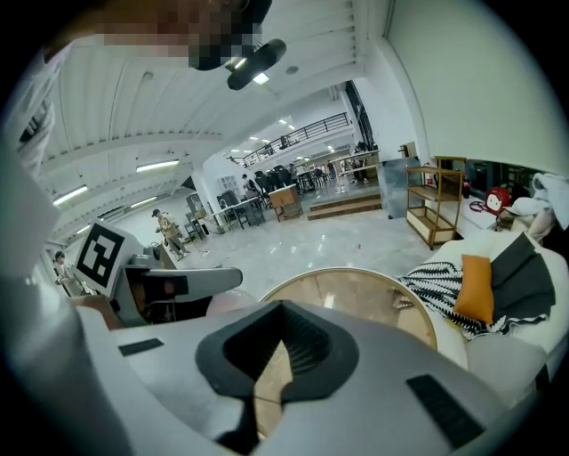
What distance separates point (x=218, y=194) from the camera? Around 4.31 metres.
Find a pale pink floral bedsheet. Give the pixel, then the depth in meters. No pale pink floral bedsheet in this image.
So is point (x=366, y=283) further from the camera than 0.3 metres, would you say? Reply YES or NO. YES.
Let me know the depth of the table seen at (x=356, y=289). Around 0.48 metres.
